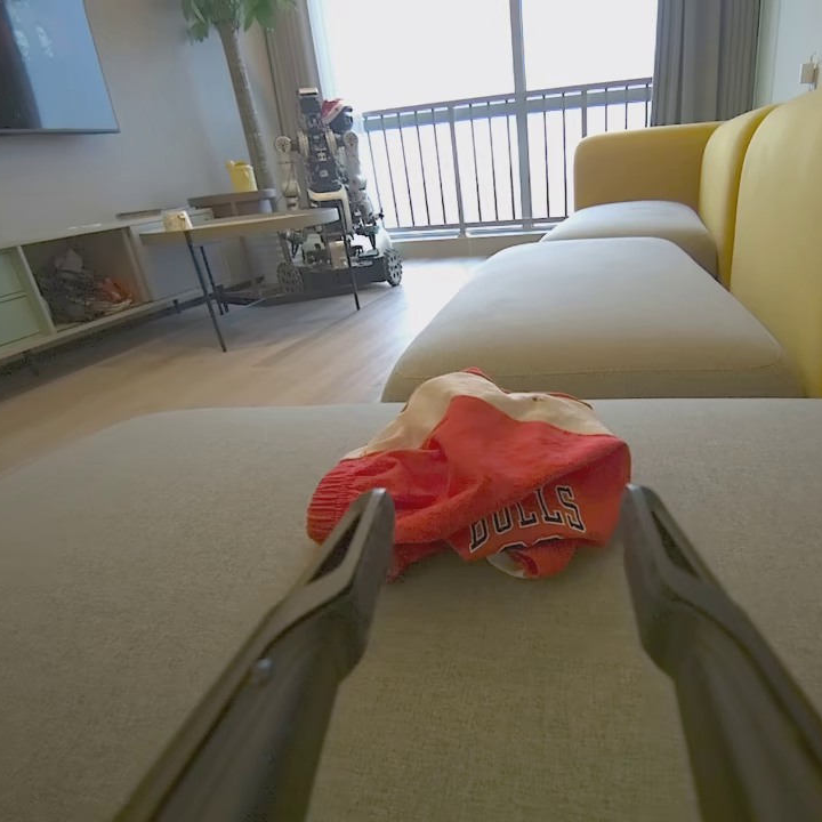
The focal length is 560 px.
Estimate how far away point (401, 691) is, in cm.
25.2
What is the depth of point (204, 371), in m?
2.069
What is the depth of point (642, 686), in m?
0.241
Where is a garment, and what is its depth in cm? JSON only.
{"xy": [502, 469], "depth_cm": 26.9}
